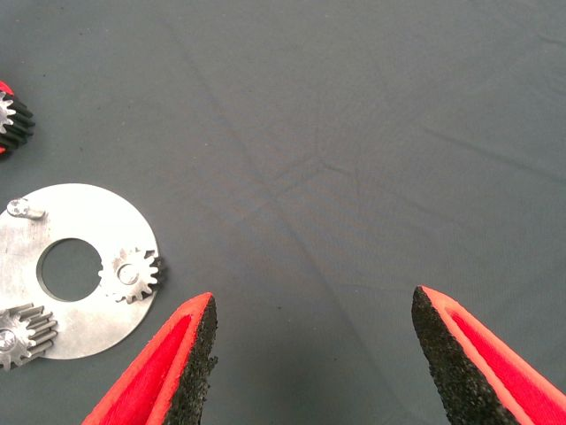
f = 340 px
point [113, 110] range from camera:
0.288 m
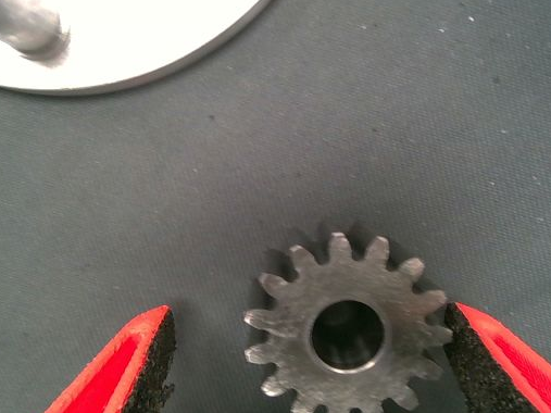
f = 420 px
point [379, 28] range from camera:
0.102 m
